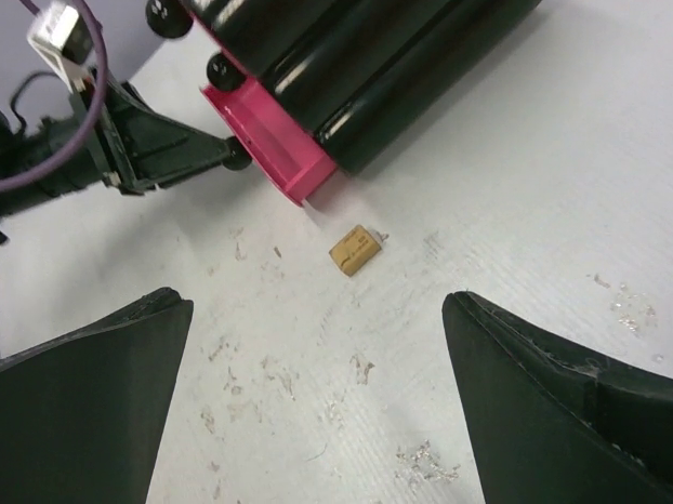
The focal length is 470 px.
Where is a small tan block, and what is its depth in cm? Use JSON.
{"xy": [356, 247], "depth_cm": 33.8}
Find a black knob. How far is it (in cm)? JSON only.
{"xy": [226, 77], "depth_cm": 35.0}
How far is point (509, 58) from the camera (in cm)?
34.8
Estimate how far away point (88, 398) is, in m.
0.087
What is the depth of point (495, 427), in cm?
10.8
